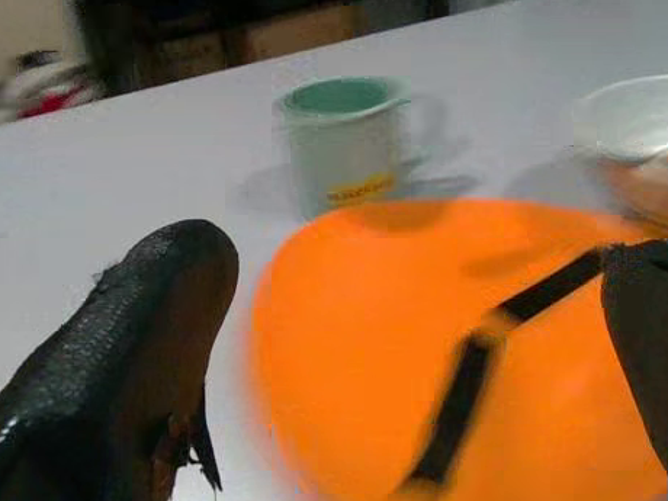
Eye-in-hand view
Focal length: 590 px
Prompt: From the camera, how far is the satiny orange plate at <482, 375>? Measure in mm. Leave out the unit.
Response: 261

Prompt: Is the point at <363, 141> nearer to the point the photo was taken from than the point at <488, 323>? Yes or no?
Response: No

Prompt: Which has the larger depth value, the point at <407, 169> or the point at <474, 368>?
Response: point at <407, 169>

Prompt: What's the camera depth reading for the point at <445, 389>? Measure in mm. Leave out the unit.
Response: 257

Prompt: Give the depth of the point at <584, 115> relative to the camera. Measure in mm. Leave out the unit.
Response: 357

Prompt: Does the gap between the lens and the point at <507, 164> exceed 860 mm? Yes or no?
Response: No

